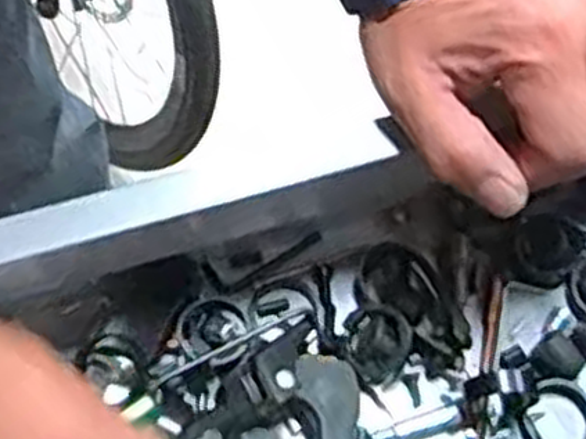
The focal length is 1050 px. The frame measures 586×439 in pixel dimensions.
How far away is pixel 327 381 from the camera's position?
45.2 cm

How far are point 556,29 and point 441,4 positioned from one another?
45 mm

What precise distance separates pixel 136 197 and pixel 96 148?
50.7 centimetres

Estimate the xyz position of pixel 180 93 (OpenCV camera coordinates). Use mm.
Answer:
(-114, -127, 1060)

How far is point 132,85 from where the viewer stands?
1140mm

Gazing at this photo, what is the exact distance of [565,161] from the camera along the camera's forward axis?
0.40 meters

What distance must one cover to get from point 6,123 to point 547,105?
464mm

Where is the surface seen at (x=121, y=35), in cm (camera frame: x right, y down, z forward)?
(-18.6, -19.9, 113.1)

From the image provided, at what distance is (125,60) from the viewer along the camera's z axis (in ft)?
3.73

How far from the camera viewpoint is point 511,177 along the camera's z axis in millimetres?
405

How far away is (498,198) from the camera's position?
407 millimetres

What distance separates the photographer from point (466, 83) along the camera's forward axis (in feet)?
1.35

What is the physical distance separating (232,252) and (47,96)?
32.1cm

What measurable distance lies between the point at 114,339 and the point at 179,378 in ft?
0.11

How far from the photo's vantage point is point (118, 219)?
16.53 inches

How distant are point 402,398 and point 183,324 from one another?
0.10 meters

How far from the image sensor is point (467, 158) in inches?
15.86

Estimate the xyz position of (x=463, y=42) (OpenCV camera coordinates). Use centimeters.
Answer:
(6.5, -6.8, 40.4)
